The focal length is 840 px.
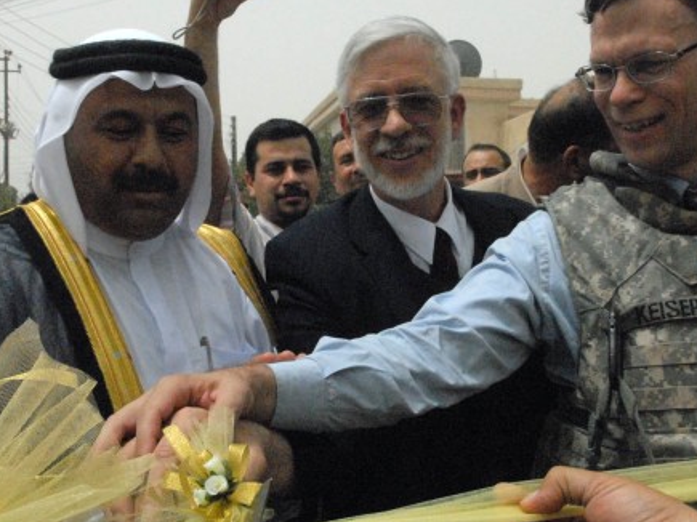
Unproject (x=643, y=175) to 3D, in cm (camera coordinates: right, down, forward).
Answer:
(70, -20, 207)

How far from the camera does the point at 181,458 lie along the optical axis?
4.69ft

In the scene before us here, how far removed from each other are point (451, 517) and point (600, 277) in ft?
2.55

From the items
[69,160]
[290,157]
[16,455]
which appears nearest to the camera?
[16,455]

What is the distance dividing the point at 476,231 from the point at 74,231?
4.37 feet

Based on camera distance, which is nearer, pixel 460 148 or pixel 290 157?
pixel 290 157

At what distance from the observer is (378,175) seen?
2.77 metres

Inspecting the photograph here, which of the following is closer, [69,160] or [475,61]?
[69,160]

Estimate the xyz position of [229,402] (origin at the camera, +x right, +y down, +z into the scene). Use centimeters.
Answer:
(-24, 28, 166)

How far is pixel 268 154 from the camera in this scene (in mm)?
5684

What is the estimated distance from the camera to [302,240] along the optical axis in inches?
104

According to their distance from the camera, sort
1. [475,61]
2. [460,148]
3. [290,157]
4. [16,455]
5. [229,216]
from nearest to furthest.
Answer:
[16,455] → [229,216] → [290,157] → [460,148] → [475,61]

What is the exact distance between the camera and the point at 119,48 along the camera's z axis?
227cm

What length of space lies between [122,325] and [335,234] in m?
0.79

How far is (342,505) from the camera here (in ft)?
7.63

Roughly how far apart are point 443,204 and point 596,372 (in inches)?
41.5

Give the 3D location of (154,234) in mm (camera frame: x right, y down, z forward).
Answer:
(-535, -73, 2309)

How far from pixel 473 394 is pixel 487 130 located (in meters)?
28.1

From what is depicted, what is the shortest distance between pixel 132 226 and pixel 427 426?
0.98 meters

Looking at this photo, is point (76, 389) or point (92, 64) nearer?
point (76, 389)

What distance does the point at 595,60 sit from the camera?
212 centimetres

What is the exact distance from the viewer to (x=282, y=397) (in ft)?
6.03

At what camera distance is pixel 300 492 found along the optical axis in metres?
1.96
